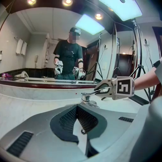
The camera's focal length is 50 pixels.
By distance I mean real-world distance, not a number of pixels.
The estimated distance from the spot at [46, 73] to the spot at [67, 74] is 1.58 m.
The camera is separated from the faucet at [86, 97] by 0.29 m.
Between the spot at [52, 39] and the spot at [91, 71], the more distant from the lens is the spot at [52, 39].
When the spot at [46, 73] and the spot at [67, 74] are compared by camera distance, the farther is the spot at [46, 73].
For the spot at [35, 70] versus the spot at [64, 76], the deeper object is the spot at [35, 70].
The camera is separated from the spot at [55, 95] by 0.30 m.
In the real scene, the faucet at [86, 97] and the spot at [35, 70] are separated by 1.81 m, point to point.
